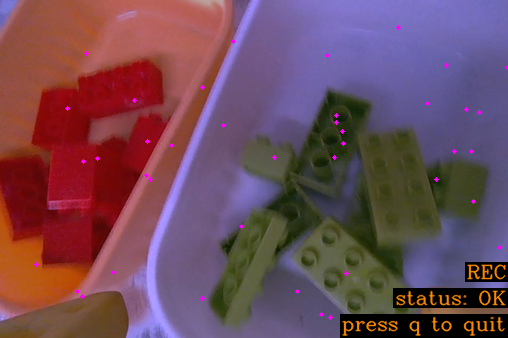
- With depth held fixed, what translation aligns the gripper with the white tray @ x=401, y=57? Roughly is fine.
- Approximately 9 centimeters to the right and 6 centimeters up.
